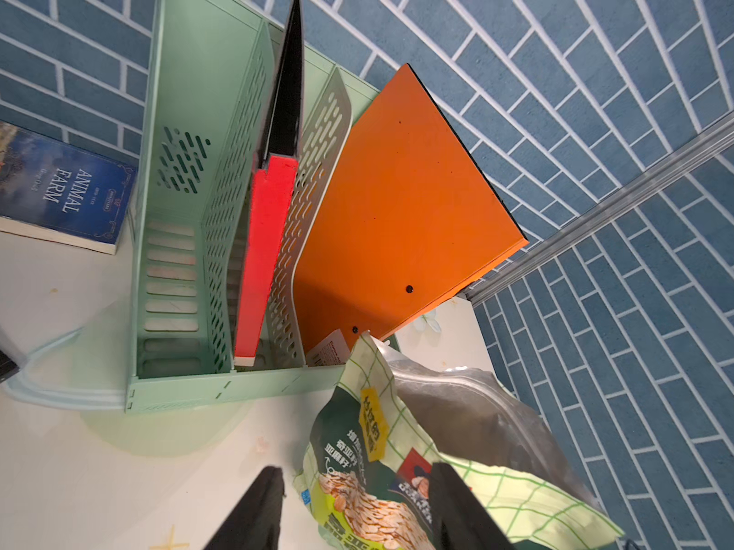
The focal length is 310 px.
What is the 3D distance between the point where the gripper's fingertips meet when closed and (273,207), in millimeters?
126

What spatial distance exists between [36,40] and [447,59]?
1.551 ft

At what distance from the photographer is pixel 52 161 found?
37.5cm

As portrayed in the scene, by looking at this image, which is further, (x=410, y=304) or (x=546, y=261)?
(x=546, y=261)

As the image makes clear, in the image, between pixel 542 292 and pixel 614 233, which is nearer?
pixel 614 233

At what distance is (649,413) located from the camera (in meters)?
0.548

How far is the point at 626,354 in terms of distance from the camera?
0.595 meters

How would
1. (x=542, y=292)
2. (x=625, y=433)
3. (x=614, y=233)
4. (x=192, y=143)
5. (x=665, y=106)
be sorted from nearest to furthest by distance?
1. (x=192, y=143)
2. (x=665, y=106)
3. (x=625, y=433)
4. (x=614, y=233)
5. (x=542, y=292)

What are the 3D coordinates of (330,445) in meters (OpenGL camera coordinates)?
(-0.031, -0.134, -0.249)

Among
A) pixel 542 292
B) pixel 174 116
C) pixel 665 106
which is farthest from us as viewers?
pixel 542 292

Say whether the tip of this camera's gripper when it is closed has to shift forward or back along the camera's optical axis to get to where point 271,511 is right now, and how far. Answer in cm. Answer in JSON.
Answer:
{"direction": "back", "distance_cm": 1.7}

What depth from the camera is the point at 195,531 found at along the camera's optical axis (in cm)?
28.1

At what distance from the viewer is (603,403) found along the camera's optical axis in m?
0.602

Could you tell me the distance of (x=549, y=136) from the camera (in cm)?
52.9

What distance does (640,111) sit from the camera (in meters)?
0.515

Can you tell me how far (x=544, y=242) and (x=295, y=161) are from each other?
0.750 metres

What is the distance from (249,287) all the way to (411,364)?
12.7 centimetres

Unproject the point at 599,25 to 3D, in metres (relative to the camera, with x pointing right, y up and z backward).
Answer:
(0.283, 0.285, -0.407)

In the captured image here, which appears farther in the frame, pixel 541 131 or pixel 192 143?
pixel 541 131

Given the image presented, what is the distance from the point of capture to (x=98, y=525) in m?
0.246

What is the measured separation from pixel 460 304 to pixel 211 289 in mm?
613

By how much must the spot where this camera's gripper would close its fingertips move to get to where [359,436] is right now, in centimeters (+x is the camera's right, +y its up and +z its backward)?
(-0.3, -5.8, -13.2)

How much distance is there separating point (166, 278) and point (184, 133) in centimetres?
16.7

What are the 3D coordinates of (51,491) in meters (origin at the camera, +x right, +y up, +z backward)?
(-0.269, -0.172, -0.240)

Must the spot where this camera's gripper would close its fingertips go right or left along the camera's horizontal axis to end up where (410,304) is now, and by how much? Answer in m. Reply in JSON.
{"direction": "right", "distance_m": 0.049}

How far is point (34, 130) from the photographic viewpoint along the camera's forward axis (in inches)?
16.10

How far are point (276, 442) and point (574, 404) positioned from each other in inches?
24.02
